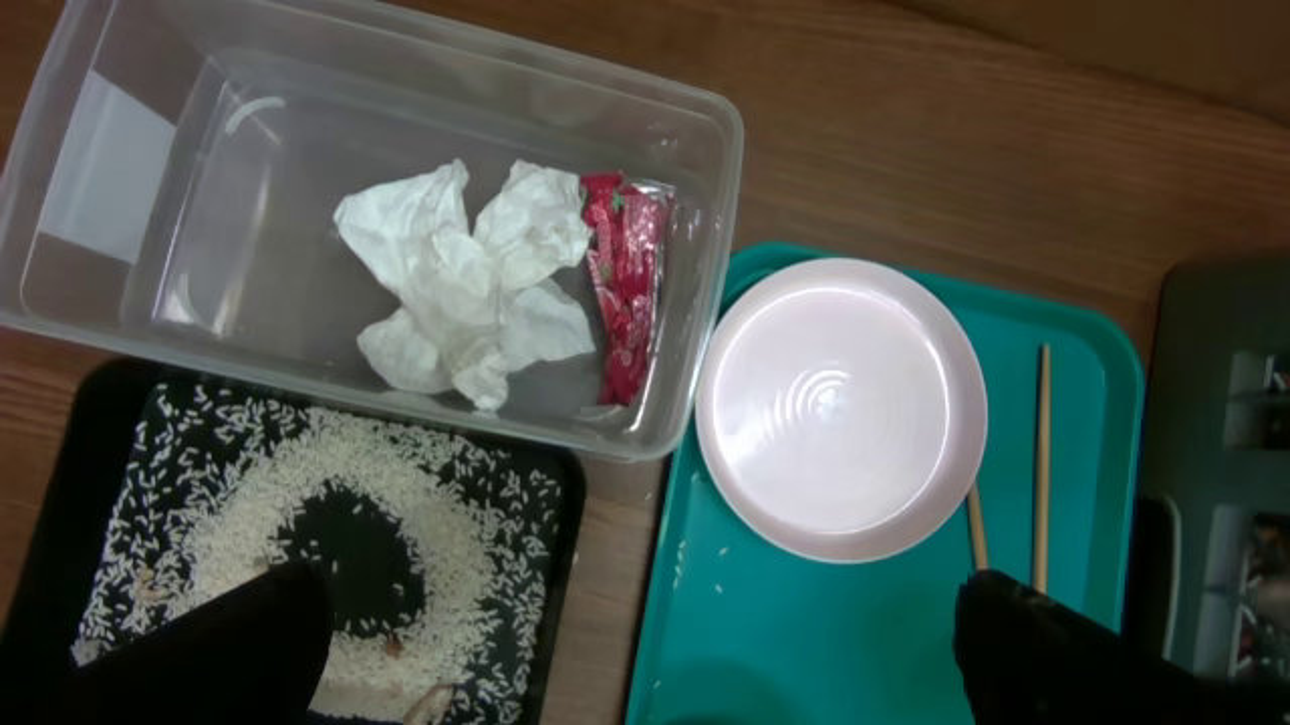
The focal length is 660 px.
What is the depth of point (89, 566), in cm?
35.9
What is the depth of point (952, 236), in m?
0.445
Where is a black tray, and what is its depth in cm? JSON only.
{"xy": [51, 597], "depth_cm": 35.1}
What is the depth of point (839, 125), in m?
0.443
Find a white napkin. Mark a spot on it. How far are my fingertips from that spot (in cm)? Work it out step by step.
Where the fingertips would meet: at (640, 597), depth ~ 9.5 cm
White napkin: at (486, 321), depth ~ 36.1 cm
Ahead = object depth - fingertip depth = 36.1 - 9.5 = 26.6 cm
Right of the fingertips ~ -8.7 cm
Down from the fingertips ~ -5.8 cm
Distance = sqrt(ahead**2 + right**2 + down**2) = sqrt(26.6**2 + (-8.7)**2 + (-5.8)**2) = 28.6 cm
